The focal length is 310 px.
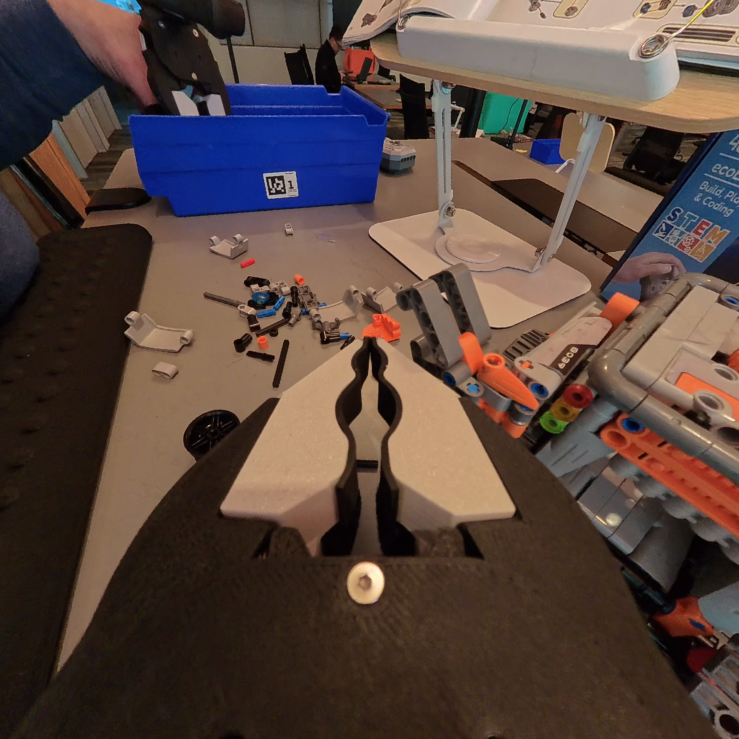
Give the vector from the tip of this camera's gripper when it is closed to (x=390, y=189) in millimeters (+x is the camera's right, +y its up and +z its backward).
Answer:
(34, 272, -342)

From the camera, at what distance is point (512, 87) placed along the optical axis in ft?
0.723

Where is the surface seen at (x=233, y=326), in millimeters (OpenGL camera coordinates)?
(-117, 37, -266)

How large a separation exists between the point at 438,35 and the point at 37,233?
68.9 cm

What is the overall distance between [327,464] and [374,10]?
17.09 inches

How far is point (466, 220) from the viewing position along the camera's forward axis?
420mm

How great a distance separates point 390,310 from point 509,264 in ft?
0.519

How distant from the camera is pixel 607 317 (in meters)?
0.121

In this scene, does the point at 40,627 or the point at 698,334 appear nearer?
the point at 698,334

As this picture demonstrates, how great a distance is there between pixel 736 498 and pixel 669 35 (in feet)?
0.730

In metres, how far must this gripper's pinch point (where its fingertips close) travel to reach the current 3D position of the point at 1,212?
0.313

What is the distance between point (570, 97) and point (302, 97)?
0.456m

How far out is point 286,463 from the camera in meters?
0.074

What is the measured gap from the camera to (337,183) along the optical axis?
418mm

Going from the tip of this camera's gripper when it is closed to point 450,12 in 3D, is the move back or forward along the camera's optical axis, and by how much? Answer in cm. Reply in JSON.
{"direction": "forward", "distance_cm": 7.5}

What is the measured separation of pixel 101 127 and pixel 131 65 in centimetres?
550.3

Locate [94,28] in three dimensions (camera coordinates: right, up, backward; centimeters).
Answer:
(-27.2, 33.6, -30.6)

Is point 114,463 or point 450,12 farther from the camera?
point 450,12

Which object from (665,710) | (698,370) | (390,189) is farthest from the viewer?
(390,189)

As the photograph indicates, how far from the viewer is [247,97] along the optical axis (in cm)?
47.2

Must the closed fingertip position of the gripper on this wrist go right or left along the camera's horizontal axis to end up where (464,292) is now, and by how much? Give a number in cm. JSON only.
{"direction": "right", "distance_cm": 3.3}

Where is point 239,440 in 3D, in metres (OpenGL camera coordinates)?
(-0.034, -0.018, -0.080)

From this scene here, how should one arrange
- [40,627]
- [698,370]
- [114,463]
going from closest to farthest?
[698,370] < [40,627] < [114,463]

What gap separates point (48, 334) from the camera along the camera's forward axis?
21.9cm

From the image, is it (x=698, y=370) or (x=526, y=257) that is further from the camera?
(x=526, y=257)

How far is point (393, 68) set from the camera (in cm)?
28.7

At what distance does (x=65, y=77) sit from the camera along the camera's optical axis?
0.314 meters
